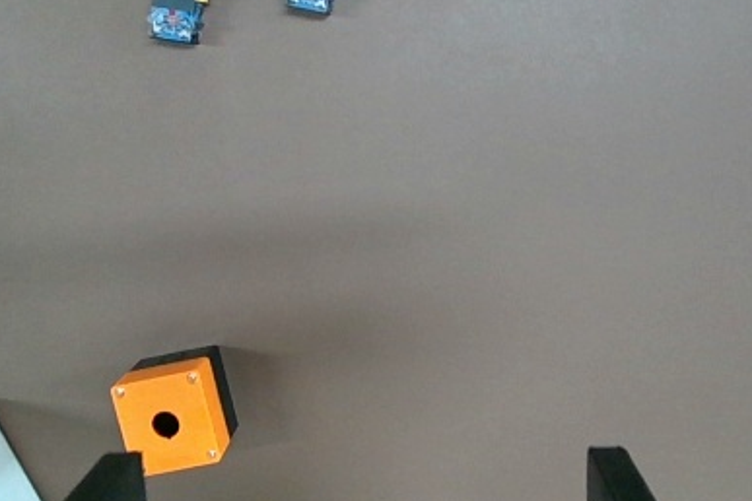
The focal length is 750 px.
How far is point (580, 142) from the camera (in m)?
0.628
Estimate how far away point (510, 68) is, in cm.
62.1
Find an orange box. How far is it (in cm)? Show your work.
Position in the image: (171, 400)
Edge pixels: (118, 425), (230, 399)
Apparent size = √((230 - 118)² + (425 - 399)²) = 115 px
Real size ≈ 8.8 cm
Depth = focal length × real size / apparent size = 750 × 8.8 / 115 = 57.4 cm
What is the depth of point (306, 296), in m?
0.644
